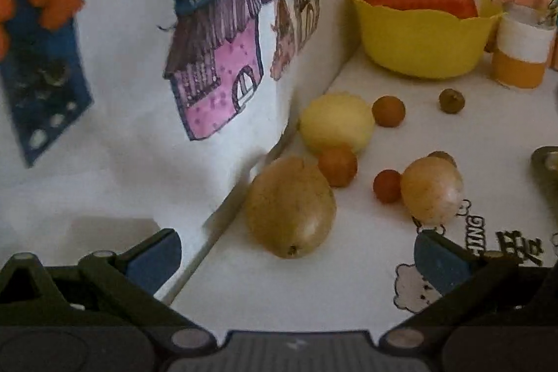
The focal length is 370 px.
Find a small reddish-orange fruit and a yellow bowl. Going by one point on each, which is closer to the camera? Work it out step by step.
Small reddish-orange fruit: at (388, 181), depth ~ 26.0 cm
Yellow bowl: at (421, 43), depth ~ 39.2 cm
Comparison: 26.0 < 39.2
Closer to the camera: small reddish-orange fruit
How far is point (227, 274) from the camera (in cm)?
21.1
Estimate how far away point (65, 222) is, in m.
0.118
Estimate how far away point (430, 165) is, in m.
0.235
